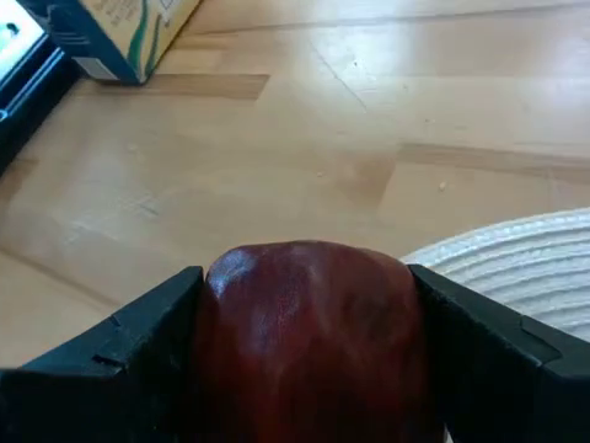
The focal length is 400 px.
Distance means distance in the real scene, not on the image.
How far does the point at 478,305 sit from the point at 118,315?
71mm

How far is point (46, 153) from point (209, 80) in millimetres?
152

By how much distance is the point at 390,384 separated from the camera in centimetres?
7.7

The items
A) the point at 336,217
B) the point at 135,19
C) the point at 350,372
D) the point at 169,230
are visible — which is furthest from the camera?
the point at 135,19

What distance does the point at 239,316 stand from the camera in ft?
0.259

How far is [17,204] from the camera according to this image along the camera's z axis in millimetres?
293

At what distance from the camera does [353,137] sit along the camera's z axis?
215mm

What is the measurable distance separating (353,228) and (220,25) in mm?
233

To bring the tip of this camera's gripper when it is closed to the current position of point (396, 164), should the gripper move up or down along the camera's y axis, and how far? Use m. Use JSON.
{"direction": "up", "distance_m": 0.046}

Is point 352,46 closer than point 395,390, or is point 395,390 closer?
point 395,390

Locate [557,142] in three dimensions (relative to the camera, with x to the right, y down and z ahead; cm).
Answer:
(11.2, -3.4, 17.5)

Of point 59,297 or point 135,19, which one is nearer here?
point 59,297

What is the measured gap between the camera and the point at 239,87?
272mm

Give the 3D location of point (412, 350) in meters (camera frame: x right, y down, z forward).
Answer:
(0.024, 0.027, 0.084)

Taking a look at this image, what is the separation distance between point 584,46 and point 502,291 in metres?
0.134

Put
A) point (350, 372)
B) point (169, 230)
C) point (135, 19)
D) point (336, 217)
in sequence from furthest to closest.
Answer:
point (135, 19)
point (169, 230)
point (336, 217)
point (350, 372)

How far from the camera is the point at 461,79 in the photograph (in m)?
0.210

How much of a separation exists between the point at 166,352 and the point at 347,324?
1.38 inches

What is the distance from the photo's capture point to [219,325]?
81 mm

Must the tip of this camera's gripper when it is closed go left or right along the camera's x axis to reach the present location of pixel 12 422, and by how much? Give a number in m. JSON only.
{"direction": "left", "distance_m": 0.032}

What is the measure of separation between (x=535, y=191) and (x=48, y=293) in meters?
0.260

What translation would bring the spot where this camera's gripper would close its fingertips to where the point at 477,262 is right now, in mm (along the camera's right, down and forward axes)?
(65, -2, 47)

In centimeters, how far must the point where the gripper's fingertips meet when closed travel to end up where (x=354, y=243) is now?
7.6

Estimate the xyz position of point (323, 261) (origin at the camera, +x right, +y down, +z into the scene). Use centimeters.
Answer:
(0.6, 0.8, 8.3)

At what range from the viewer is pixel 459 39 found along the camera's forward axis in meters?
0.226

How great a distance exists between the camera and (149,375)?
6.7 centimetres
